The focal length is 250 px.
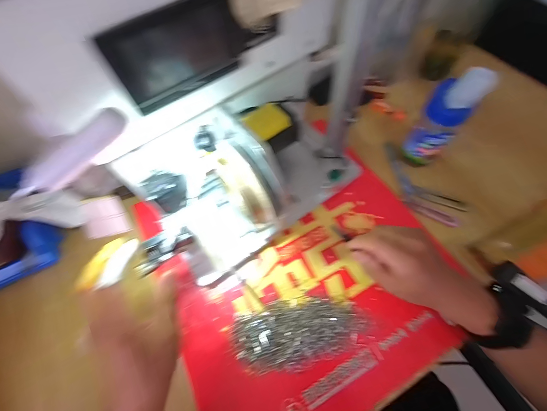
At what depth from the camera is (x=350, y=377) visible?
1.141 feet

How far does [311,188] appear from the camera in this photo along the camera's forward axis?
1.535ft

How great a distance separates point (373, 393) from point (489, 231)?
0.319 metres

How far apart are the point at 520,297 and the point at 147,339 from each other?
42.1 cm

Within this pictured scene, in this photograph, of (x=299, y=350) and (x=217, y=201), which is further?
(x=217, y=201)

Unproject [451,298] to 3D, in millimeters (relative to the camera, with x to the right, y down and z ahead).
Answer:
(213, 111, 304)

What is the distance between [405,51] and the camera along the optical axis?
23.23 inches

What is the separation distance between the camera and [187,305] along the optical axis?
394 mm

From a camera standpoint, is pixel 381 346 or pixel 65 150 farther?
pixel 381 346

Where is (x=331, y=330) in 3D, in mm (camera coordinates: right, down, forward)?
(85, 182, 372)

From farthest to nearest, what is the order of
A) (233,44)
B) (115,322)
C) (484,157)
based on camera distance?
(484,157) → (233,44) → (115,322)

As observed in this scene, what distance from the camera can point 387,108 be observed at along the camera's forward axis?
22.23 inches

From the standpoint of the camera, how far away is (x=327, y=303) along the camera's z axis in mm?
391

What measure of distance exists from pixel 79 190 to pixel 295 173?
0.360 metres

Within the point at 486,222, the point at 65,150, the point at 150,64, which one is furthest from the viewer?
the point at 486,222

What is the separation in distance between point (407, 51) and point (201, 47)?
1.754 feet

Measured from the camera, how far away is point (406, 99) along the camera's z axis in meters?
0.570

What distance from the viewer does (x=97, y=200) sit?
0.441 meters

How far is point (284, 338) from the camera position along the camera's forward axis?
0.364m

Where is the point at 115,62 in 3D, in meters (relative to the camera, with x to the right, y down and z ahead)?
(-0.142, -0.129, 0.229)

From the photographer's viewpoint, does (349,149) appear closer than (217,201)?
No

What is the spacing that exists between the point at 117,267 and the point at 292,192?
0.298 m

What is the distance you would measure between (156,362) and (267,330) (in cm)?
16.4
